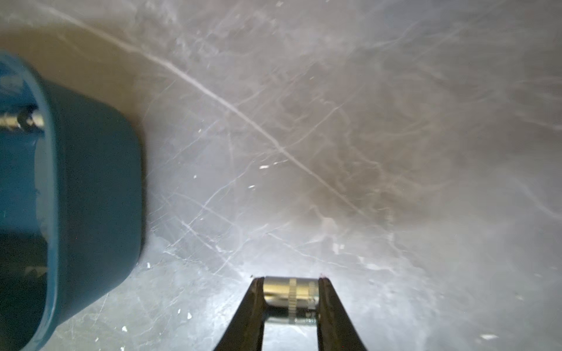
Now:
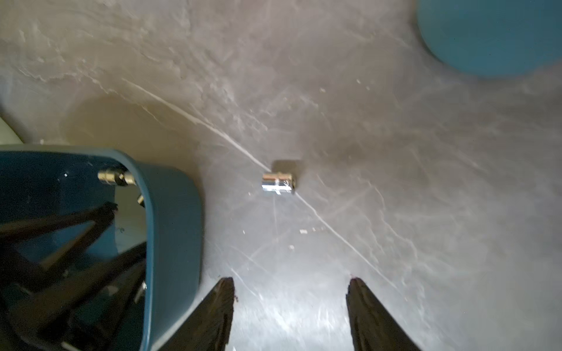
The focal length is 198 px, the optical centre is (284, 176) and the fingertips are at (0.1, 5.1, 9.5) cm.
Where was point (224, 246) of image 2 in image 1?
[172, 196]
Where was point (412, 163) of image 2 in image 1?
[376, 79]
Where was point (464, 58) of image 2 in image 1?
out of view
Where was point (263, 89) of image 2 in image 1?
[211, 5]
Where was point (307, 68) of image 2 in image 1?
out of view
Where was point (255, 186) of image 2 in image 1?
[207, 120]
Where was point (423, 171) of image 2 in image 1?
[387, 87]
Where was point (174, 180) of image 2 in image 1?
[99, 108]
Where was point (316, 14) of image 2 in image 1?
out of view
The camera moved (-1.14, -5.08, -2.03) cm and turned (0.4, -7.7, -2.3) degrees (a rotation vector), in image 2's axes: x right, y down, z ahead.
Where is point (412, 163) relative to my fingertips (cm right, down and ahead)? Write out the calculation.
Same point in image 1: (376, 79)
Lens distortion: small
Corrected for the turn = (376, 79) rotated by (-0.4, 7.7, 2.3) degrees = (415, 78)
Parallax in y = 78 - 163 = -85 px
Pixels from centre = 78 - 176 = -98 px
Depth = (focal length · move down - pixels from centre · move ahead) / parallax = (198 · (-5.08) - (-98) · (-2.03)) / (-85) = (-1005.84 - 198.94) / (-85) = -1204.78 / (-85) = 14.2 cm
Right of the camera = (x - centre x) · depth / focal length = (412 - 284) · 14.2 / 198 = 9.2 cm
Down from the camera = (y - centre y) · depth / focal length = (163 - 176) · 14.2 / 198 = -0.9 cm
Offset = (right, down, depth) - fingertips = (9.2, -0.9, 14.2) - (0.1, 5.1, 9.5) = (9.1, -6.0, 4.7) cm
Is that point where the fingertips would close? no
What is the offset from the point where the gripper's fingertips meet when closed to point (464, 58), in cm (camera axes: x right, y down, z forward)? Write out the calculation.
Same point in image 1: out of view, so can't triangulate
Depth by eye ≈ 13.4 cm
Right of the camera ≈ 12.2 cm
Down from the camera ≈ -7.5 cm
Offset = (right, down, depth) - fingertips = (12.2, -7.5, 13.4) - (0.1, 5.1, 9.5) = (12.1, -12.6, 3.9) cm
Is that point where the fingertips would close? no
